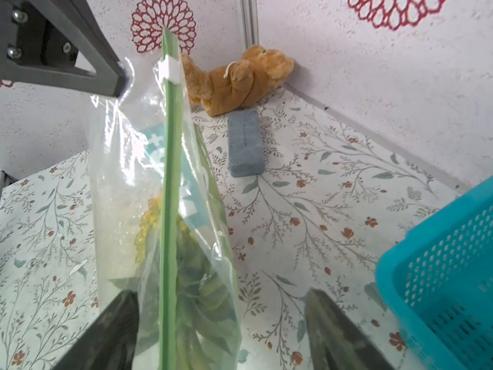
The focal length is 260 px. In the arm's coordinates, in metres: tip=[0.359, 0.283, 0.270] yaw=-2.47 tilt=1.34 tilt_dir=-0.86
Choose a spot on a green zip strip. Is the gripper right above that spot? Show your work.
Green zip strip: at (170, 43)
Where the gripper would land: below the image
Gap right in the image ≈ -0.020 m
Gap up in the image ≈ 0.104 m
Image right, in the arm's axes = (cos(yaw), sin(yaw)) = (cos(-2.47), sin(-2.47)) = (-0.783, -0.622)
Image up, in the arm's axes = (-sin(yaw), cos(yaw)) = (0.622, -0.783)
Move = gap right × image right + gap up × image up = -0.020 × (-0.783, -0.622) + 0.104 × (0.622, -0.783) = (0.080, -0.069) m
Target = tip + move = (0.359, 0.283) + (0.080, -0.069) = (0.439, 0.214) m
Distance to move = √(0.080² + (-0.069)²) = 0.106 m
Lined up (within 0.02 m)? 0.106 ≥ 0.02, so no
